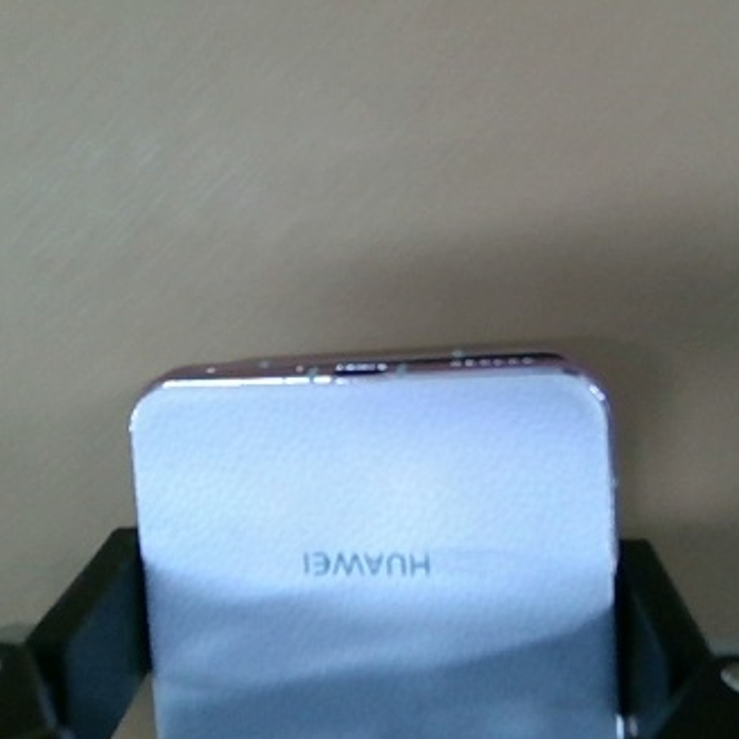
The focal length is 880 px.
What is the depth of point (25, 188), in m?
0.163
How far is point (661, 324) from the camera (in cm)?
15.8
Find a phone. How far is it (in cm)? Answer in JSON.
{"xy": [378, 536], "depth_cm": 13.1}
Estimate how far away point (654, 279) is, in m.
0.158
